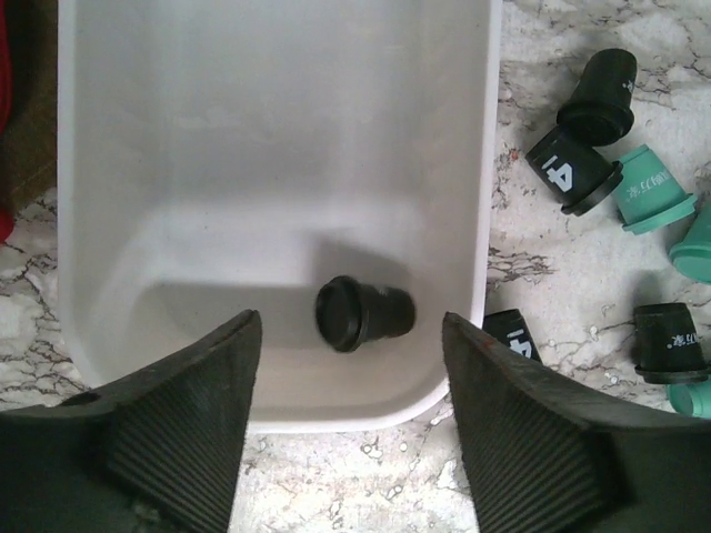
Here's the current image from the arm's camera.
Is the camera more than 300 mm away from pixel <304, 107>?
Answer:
no
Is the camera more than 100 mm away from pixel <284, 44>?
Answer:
yes
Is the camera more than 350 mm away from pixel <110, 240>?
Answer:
no
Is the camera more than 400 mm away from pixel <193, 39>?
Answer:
no
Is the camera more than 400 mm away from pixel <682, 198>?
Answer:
no
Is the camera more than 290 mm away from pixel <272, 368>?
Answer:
no
